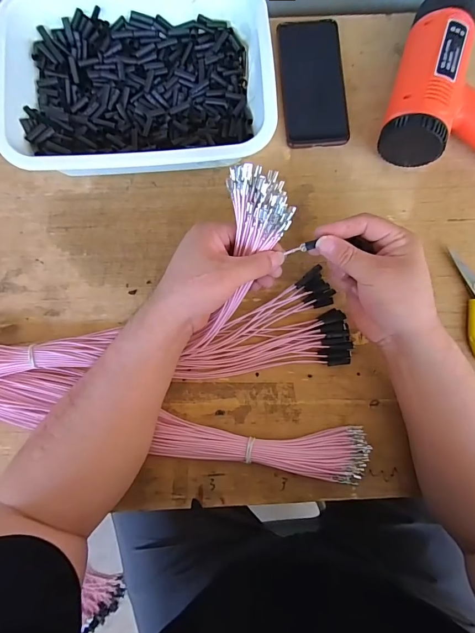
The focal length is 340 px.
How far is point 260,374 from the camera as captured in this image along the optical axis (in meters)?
0.399

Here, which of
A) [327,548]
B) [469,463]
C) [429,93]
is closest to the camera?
[469,463]

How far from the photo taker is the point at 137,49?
40.8 cm

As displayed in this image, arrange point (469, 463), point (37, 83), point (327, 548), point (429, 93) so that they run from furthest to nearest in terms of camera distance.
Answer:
point (327, 548), point (37, 83), point (429, 93), point (469, 463)

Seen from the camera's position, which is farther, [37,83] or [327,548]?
[327,548]

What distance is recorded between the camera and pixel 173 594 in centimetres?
43.5

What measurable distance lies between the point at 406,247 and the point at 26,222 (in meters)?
0.422

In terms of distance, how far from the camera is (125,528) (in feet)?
1.555

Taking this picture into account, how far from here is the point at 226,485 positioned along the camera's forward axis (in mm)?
383

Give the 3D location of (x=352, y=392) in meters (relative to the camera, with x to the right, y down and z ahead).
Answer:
(0.132, 0.087, 0.393)

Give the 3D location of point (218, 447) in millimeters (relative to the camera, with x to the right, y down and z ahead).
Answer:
(-20, 140, 368)

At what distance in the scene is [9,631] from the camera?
0.238 m

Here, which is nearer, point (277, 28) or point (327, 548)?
point (277, 28)

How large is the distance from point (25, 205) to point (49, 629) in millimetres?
418

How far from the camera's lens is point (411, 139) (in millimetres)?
372

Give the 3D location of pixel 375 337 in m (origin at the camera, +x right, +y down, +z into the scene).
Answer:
(0.138, 0.021, 0.345)

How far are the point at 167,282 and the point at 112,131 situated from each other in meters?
0.210

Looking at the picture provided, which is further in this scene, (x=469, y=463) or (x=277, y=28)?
(x=277, y=28)

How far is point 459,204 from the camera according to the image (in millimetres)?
418

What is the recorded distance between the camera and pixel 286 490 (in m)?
0.384

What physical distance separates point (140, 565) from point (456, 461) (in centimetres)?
40.7

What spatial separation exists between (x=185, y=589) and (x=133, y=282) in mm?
393

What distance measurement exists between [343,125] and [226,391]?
354 millimetres
